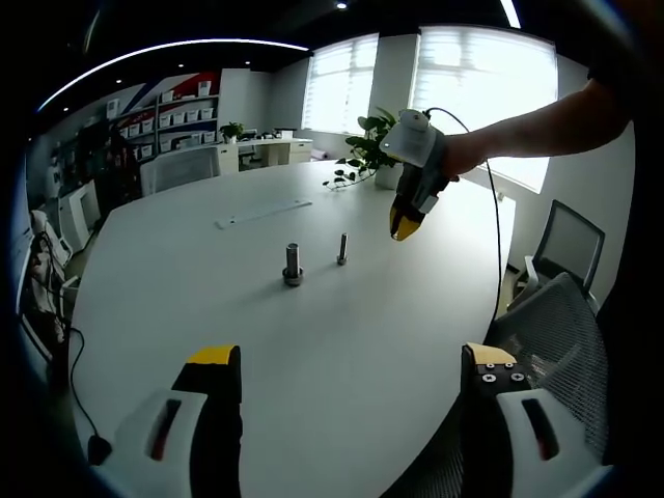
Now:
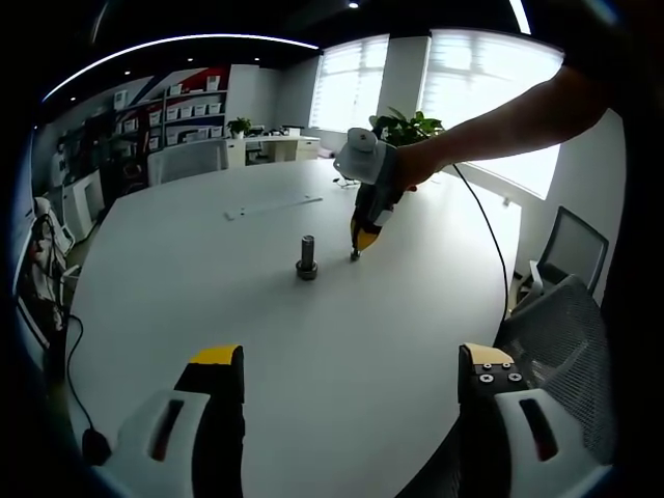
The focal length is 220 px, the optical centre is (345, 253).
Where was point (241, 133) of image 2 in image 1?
[233, 137]
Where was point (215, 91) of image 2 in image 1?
[206, 96]
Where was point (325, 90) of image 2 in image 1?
[316, 91]
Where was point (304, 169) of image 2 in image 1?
[297, 172]
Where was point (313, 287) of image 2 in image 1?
[303, 293]
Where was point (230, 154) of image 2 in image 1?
[223, 160]
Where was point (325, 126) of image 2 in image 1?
[317, 127]
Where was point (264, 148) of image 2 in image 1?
[257, 152]
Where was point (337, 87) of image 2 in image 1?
[328, 88]
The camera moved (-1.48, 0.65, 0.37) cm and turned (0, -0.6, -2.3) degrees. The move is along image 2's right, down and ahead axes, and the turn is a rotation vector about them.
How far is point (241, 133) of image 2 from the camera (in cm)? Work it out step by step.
Match in image 1: (233, 137)
Lens distortion: too large to triangulate
Depth by eye ≈ 253.0 cm
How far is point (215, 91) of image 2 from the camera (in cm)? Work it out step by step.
Match in image 1: (206, 96)
Lens distortion: too large to triangulate
Depth by eye ≈ 302.2 cm
